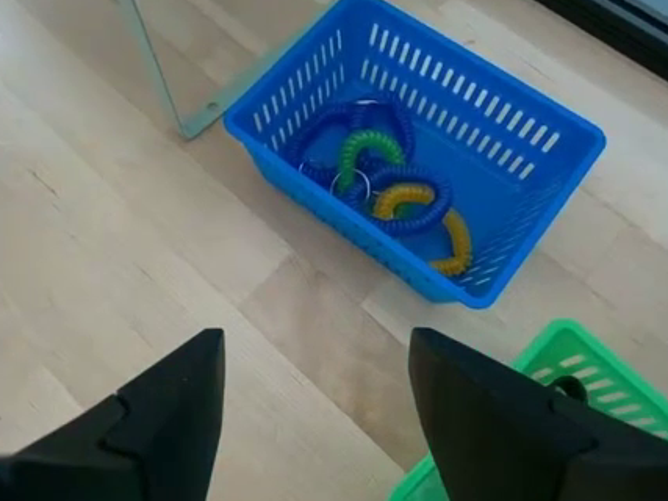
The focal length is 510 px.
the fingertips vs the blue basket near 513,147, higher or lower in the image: lower
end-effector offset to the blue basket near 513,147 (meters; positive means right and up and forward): (0.119, 0.019, 0.187)
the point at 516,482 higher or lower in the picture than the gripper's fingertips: lower
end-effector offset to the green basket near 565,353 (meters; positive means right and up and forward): (0.116, -0.058, 0.098)
